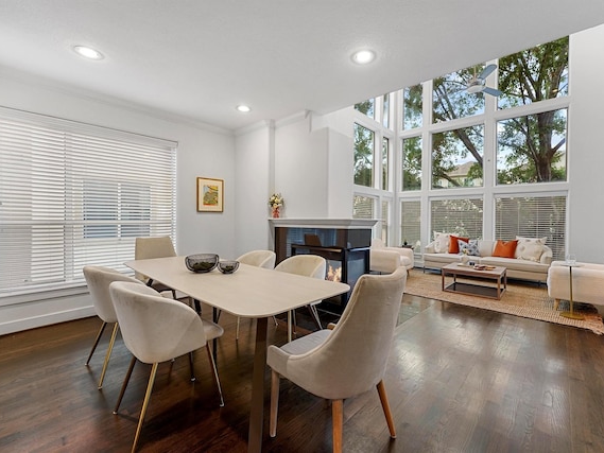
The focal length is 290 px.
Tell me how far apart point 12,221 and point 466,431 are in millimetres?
4221

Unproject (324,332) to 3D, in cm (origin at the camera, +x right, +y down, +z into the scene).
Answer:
(14, 65, 174)

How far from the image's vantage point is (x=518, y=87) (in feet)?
18.2

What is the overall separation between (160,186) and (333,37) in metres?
2.99

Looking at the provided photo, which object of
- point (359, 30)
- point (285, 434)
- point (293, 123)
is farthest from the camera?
point (293, 123)

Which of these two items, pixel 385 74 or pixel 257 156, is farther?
pixel 257 156

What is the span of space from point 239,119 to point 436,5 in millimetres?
2950

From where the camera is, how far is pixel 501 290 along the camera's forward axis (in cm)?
444

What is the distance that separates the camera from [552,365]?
2166mm

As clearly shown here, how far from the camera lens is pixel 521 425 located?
154 cm

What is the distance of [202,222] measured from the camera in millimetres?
4374

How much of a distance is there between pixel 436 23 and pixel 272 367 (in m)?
2.47

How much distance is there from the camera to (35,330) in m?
3.02

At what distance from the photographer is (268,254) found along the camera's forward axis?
2997 mm

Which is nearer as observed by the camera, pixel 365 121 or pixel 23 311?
pixel 23 311

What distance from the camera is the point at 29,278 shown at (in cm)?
308

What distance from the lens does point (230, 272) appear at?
218 cm

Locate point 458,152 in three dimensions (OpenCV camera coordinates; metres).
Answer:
(3.51, -1.67, 6.28)

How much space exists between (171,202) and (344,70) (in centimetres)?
287

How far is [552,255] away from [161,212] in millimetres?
6603

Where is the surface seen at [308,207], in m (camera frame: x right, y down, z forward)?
(0.10, -0.26, 3.96)

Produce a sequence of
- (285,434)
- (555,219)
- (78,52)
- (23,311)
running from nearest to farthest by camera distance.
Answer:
(285,434), (78,52), (23,311), (555,219)

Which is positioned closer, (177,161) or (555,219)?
(177,161)
